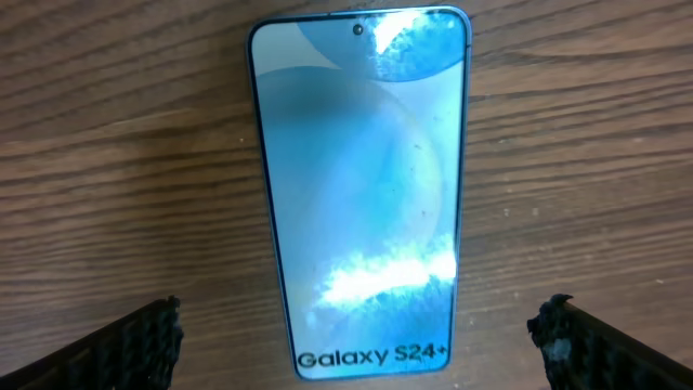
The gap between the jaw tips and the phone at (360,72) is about 7.9 centimetres.
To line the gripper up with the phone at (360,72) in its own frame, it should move 0.5 centimetres right and 5.7 centimetres up.
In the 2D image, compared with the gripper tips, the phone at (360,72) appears higher.
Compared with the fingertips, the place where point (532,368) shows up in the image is lower.
